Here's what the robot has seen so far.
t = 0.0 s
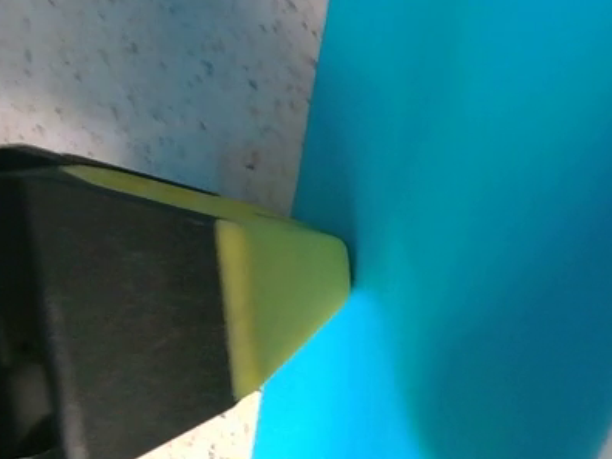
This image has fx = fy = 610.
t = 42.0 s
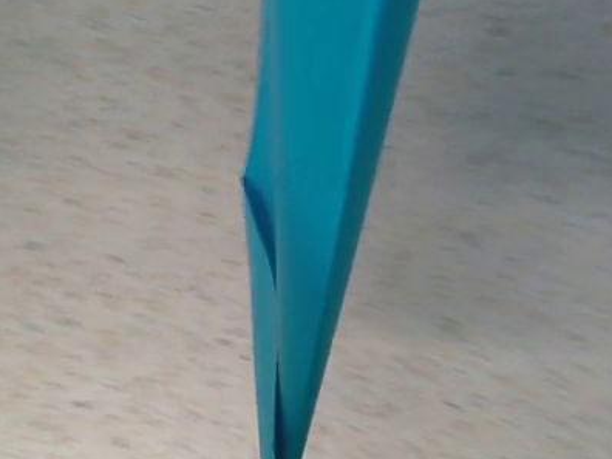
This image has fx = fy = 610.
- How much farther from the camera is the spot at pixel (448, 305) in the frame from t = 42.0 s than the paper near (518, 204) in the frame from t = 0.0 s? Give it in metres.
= 0.135
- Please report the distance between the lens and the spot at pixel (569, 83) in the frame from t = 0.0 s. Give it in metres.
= 0.106
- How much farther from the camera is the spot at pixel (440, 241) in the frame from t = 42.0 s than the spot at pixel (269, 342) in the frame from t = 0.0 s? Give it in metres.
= 0.136
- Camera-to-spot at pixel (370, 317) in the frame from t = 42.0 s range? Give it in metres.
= 0.251
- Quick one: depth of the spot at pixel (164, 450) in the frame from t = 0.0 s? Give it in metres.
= 0.204
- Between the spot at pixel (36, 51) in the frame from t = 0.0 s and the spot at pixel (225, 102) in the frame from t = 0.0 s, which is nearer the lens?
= spot at pixel (225, 102) in the frame from t = 0.0 s
